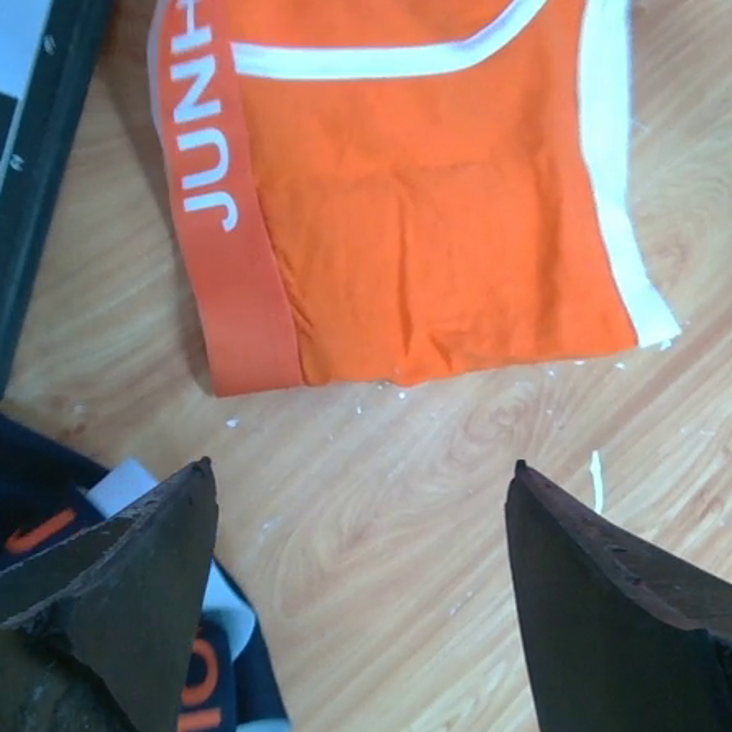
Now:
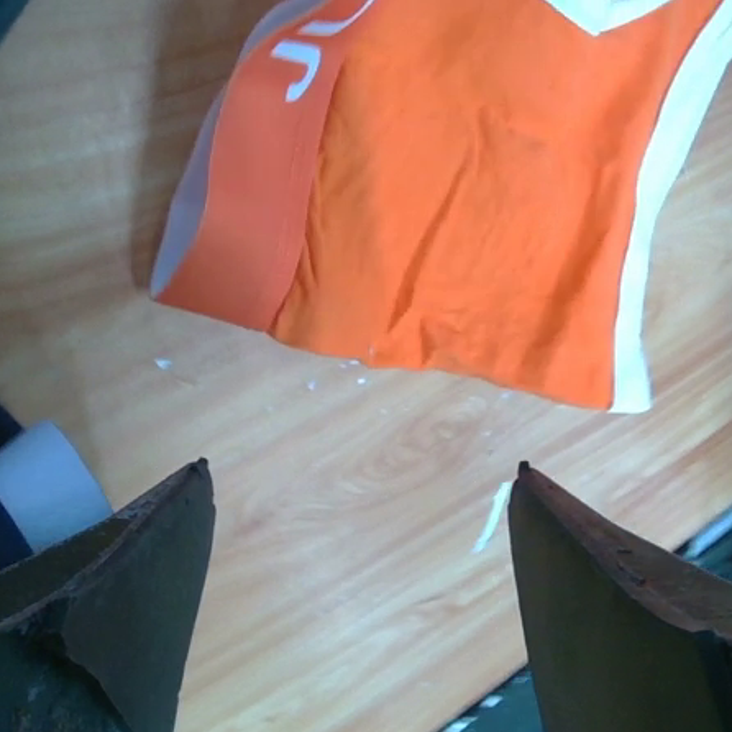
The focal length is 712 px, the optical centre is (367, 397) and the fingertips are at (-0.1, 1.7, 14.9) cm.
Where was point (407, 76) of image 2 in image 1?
[316, 172]
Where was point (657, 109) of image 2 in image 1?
[572, 90]
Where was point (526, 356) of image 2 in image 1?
[537, 330]
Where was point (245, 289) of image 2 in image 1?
[263, 358]
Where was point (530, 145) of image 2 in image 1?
[449, 170]
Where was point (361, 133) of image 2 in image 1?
[301, 225]
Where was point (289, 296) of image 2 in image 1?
[302, 352]
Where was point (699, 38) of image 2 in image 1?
[586, 23]
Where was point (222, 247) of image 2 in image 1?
[229, 335]
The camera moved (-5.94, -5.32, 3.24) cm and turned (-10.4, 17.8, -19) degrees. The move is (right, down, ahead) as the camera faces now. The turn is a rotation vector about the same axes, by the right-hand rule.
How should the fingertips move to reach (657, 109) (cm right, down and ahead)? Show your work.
Match in image 1: (572, 90)
Lens distortion: small
Without the rotation = (572, 90) rotated by (10.4, -17.8, 19) degrees = (468, 2)
Shift in x = 468 − 657 = -189 px
Pixels from centre = 468 − 367 = 101 px
Depth = (focal length × move right − pixels from centre × move ahead) ÷ shift = (712 × (-5.94) − 101 × 3.24) ÷ (-189) = (-4229.28 − 327.24) ÷ (-189) = -4556.52 ÷ (-189) = 24.1 cm
Right of the camera ≈ 9.9 cm
Down from the camera ≈ -9.9 cm
From the fingertips = (right, down, depth) − fingertips = (9.9, -9.9, 24.1) − (-0.1, 1.7, 14.9) = (10.0, -11.6, 9.2) cm
Between the fingers? no
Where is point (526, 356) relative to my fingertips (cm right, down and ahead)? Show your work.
Match in image 1: (537, 330)
Lens distortion: small
Without the rotation = (537, 330) rotated by (10.4, -17.8, 19) degrees = (352, 225)
Shift in x = 352 − 526 = -174 px
Pixels from centre = 352 − 367 = -15 px
Depth = (focal length × move right − pixels from centre × move ahead) ÷ shift = (712 × (-5.94) − (-15) × 3.24) ÷ (-174) = (-4229.28 − (-48.6)) ÷ (-174) = -4180.68 ÷ (-174) = 24.0 cm
Right of the camera = (x − centre x) × depth ÷ focal length = (526 − 367) × 24.0 ÷ 712 = 5.4 cm
Down from the camera = (y − centre y) × depth ÷ focal length = (356 − 397) × 24.0 ÷ 712 = -1.4 cm
From the fingertips = (right, down, depth) − fingertips = (5.4, -1.4, 24.0) − (-0.1, 1.7, 14.9) = (5.5, -3.1, 9.1) cm
Between the fingers? no
